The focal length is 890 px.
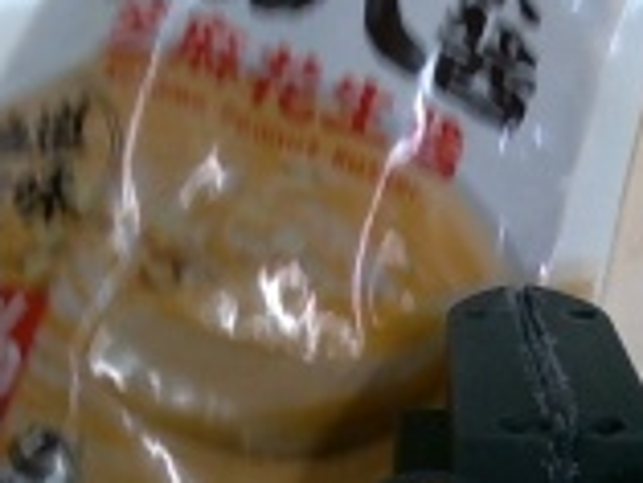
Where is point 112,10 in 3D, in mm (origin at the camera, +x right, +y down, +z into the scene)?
(-25, -28, 115)

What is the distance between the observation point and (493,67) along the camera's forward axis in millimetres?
117

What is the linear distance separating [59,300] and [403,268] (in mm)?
38

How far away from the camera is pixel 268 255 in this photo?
0.335ft

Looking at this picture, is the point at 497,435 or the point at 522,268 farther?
the point at 522,268

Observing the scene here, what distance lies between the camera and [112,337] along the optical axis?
0.096m

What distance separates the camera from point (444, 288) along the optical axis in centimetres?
10.5

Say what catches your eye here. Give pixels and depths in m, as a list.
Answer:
- pouch (231, 227): 0.102 m

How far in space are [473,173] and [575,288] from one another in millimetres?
24

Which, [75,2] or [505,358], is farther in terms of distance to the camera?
[75,2]

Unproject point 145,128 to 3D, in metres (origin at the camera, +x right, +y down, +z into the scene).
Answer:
(-0.019, -0.013, 0.105)

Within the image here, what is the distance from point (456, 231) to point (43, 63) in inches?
2.14

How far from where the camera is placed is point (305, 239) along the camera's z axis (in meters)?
0.104

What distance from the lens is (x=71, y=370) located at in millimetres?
96

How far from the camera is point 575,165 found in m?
0.124

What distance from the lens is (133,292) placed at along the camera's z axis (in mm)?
98

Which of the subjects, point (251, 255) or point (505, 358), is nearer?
point (505, 358)
